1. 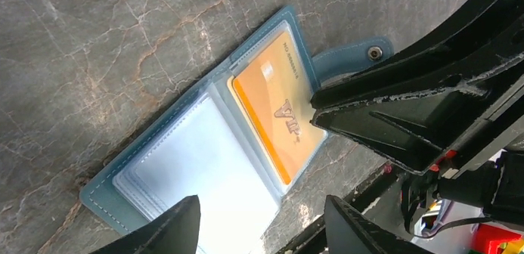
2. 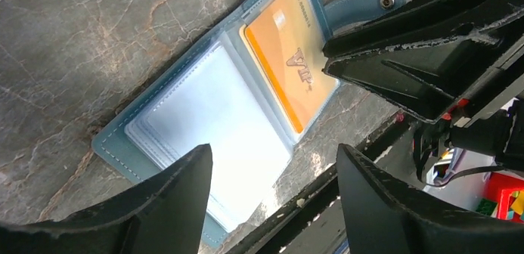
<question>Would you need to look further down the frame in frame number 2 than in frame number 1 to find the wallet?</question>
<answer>No</answer>
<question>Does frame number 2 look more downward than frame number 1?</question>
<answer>Yes</answer>
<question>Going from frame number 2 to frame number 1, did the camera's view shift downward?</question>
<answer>No</answer>
